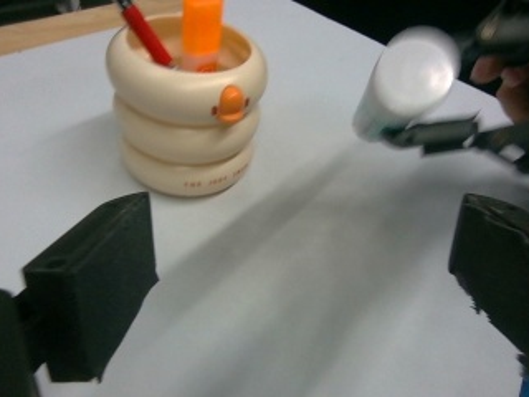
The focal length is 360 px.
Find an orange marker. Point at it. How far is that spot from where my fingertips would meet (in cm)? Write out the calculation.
Where the fingertips would meet: at (299, 222), depth ~ 11.4 cm
Orange marker: at (202, 19), depth ~ 23.3 cm
Forward = object depth - fingertip depth = 23.3 - 11.4 = 11.9 cm
Right of the fingertips ~ -5.3 cm
Down from the fingertips ~ -12.5 cm
Straight-line distance = sqrt(forward**2 + right**2 + down**2) = sqrt(11.9**2 + (-5.3)**2 + (-12.5)**2) = 18.1 cm
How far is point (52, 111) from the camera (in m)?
0.31
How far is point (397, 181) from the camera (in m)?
0.33
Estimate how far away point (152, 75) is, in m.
0.20
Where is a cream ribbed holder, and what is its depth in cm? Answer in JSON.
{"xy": [187, 111], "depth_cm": 20.8}
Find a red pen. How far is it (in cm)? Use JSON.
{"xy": [154, 47], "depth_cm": 23.0}
